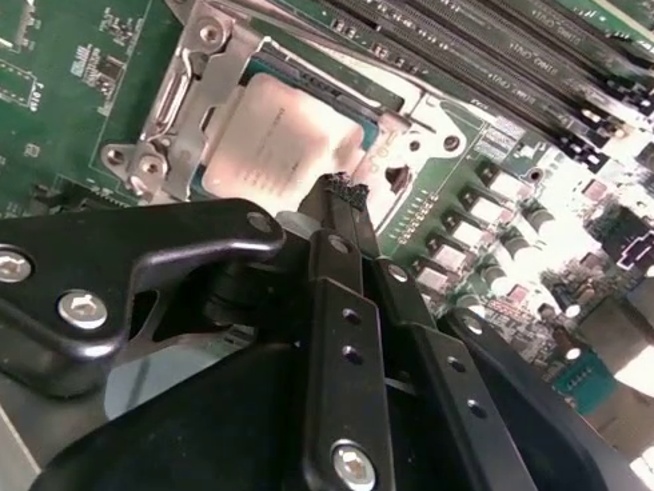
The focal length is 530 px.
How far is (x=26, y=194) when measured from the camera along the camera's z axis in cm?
17.5

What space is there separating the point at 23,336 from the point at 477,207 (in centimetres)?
14.6

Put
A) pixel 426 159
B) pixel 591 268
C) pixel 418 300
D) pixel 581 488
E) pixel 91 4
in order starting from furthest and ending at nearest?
pixel 591 268 > pixel 426 159 > pixel 91 4 > pixel 418 300 > pixel 581 488

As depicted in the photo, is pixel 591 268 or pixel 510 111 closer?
pixel 510 111

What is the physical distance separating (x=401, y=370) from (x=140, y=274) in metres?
0.050

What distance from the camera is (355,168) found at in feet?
0.535

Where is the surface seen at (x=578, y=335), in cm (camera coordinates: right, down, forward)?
(9.8, 3.5, 21.2)

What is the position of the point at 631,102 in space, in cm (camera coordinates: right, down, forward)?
(8.6, -4.1, 15.3)

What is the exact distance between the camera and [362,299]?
10.2 cm

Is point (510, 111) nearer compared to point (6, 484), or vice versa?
point (6, 484)

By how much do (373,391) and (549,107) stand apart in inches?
4.86

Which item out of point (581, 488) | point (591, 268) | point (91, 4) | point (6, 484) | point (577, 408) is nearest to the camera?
point (6, 484)

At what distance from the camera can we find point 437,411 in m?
0.084

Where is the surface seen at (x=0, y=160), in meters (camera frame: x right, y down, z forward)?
(-0.109, -0.028, 0.169)

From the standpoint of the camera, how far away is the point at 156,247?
3.45 inches

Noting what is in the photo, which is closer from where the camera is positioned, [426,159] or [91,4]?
[91,4]

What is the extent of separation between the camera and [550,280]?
20.3cm

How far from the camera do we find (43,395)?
0.219ft

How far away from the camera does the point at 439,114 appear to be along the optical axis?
16.6 cm

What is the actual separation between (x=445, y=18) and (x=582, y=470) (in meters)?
0.119

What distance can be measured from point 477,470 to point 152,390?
142mm

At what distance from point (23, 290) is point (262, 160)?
0.104 metres

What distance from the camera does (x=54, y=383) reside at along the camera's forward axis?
0.066 meters
